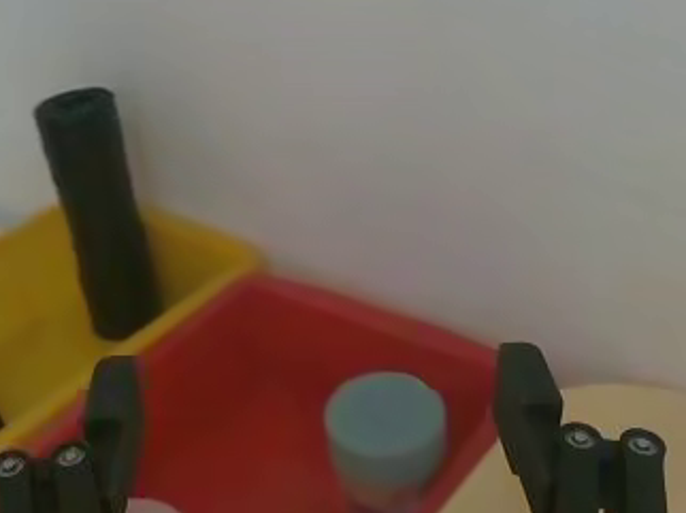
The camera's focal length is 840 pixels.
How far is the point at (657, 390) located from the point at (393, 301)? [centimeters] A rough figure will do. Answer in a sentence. The vector from the point at (657, 390) to the point at (393, 301) has a length of 15 centimeters.
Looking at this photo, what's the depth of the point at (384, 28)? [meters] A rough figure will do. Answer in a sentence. The point at (384, 28) lies at roughly 0.37 meters from the camera.
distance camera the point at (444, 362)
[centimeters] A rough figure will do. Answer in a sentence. The point at (444, 362) lies at roughly 41 centimeters from the camera.
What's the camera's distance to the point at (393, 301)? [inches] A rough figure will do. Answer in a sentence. Measured from the camera, the point at (393, 301) is 18 inches away.
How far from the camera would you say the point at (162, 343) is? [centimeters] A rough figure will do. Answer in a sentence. The camera is separated from the point at (162, 343) by 43 centimeters.
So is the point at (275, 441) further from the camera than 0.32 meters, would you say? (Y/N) Y
